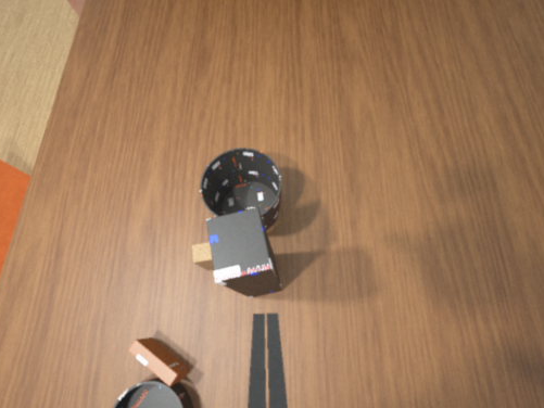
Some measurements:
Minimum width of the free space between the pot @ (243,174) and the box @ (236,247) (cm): 3 centimetres
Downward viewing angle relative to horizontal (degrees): 68°
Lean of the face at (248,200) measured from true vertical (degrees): 90°
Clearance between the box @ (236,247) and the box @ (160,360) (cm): 14 centimetres
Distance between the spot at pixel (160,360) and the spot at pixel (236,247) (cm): 25 centimetres
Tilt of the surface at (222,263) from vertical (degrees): 90°
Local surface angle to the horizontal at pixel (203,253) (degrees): 0°
